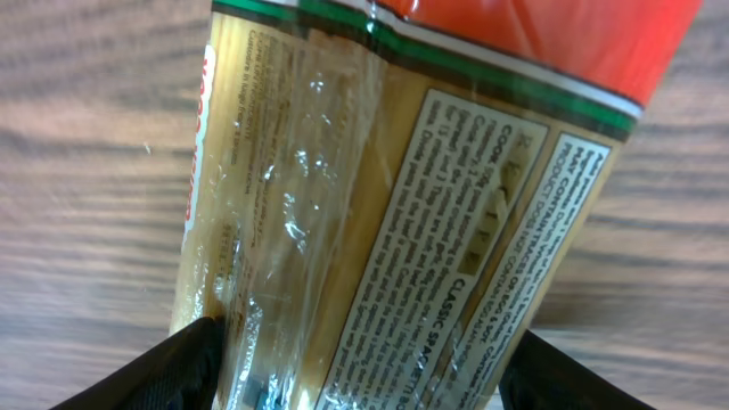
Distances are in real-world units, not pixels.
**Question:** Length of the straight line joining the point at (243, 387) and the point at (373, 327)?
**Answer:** ~1.5 inches

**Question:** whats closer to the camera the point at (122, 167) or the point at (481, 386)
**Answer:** The point at (481, 386) is the nearer one.

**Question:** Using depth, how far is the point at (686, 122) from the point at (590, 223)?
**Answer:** 1.1 inches

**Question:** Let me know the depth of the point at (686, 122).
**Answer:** Close to 3.1 inches.

